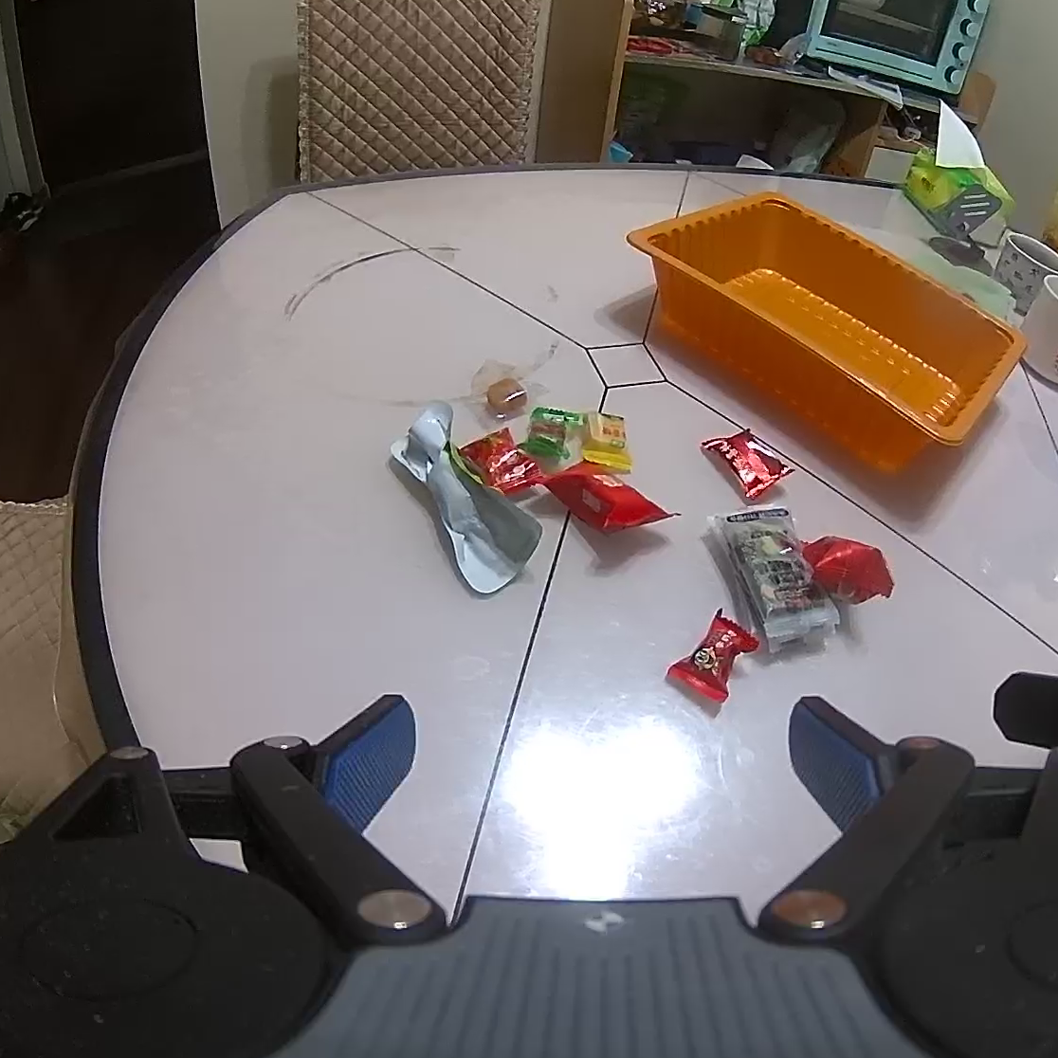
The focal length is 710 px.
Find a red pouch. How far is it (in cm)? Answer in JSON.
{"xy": [707, 668], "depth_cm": 33.0}
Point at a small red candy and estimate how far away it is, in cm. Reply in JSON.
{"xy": [750, 458], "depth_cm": 42.8}
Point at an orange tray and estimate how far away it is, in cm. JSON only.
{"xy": [886, 360], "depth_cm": 54.9}
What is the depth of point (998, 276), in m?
0.674
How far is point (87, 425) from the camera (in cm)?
39.6
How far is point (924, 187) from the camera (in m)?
0.800
